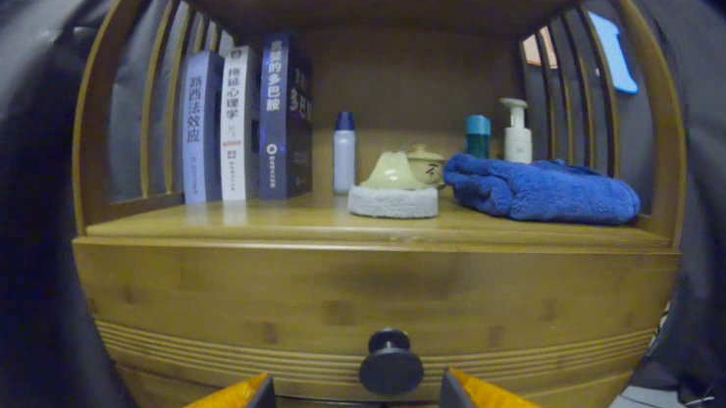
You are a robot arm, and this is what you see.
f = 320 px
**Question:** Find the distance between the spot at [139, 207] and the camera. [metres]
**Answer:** 0.292 meters

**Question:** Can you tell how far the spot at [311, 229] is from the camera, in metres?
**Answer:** 0.205 meters

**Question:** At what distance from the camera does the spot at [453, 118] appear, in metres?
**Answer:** 0.539 meters

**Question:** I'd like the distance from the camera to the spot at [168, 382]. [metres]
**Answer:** 0.201 meters

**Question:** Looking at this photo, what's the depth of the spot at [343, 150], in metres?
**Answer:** 0.449 meters

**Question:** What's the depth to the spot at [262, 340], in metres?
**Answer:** 0.200 meters

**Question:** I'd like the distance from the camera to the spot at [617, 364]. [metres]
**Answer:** 0.201 meters

